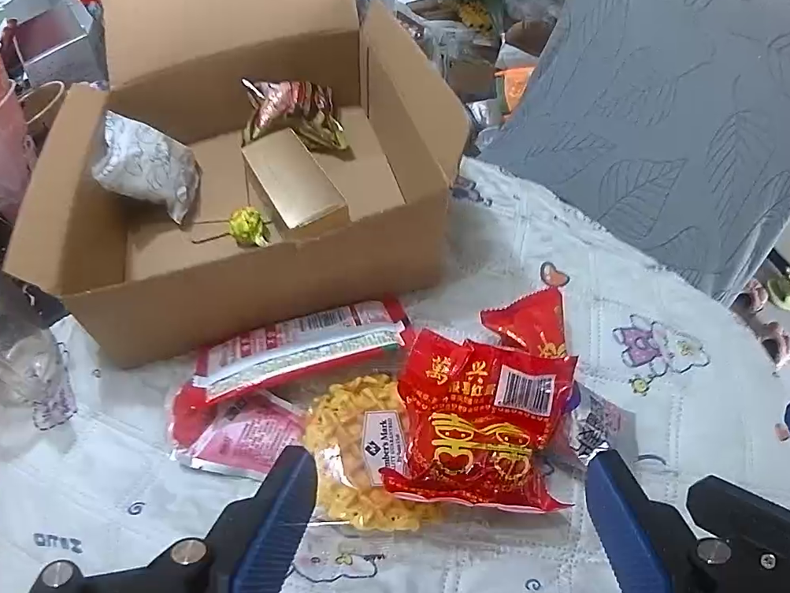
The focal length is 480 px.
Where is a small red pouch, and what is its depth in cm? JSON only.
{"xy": [527, 321], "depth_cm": 27.8}
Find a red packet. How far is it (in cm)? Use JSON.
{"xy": [487, 423], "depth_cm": 23.7}
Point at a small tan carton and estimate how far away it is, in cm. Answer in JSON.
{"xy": [291, 179], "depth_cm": 31.5}
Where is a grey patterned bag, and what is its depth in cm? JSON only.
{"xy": [145, 163], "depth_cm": 29.2}
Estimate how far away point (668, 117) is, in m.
0.508
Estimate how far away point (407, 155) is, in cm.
32.4
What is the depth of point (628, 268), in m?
0.370
